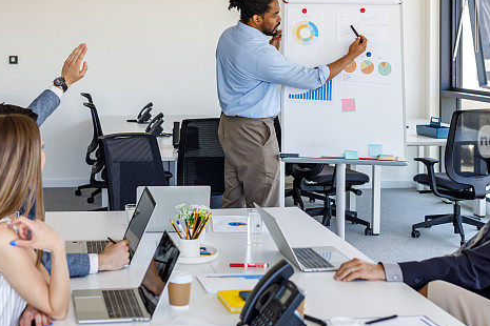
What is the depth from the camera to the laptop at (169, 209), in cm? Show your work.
Edge pixels: (139, 197), (210, 195)
Actual size across the view ≈ 29.2 cm
Apparent size = sqrt((210 - 139)^2 + (197 - 195)^2) = 71 px
Focal length ≈ 830 px
Distance from the camera = focal length * actual size / apparent size = 830 * 29.2 / 71 = 341.4 cm
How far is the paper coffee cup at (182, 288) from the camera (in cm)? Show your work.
Edge pixels: (180, 272), (180, 307)
Actual size across the view ≈ 10.4 cm
Apparent size = 307 - 272 = 35 px
Distance from the camera = focal length * actual size / apparent size = 830 * 10.4 / 35 = 246.6 cm
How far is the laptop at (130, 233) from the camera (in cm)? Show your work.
Edge pixels: (70, 257), (154, 199)
Actual size across the view ≈ 36.9 cm
Apparent size = sqrt((154 - 70)^2 + (257 - 199)^2) = 102 px
Distance from the camera = focal length * actual size / apparent size = 830 * 36.9 / 102 = 300.3 cm
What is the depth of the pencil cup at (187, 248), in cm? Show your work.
Edge pixels: (178, 247), (201, 247)
Actual size across the view ≈ 8.5 cm
Apparent size = 201 - 178 = 23 px
Distance from the camera = focal length * actual size / apparent size = 830 * 8.5 / 23 = 306.7 cm
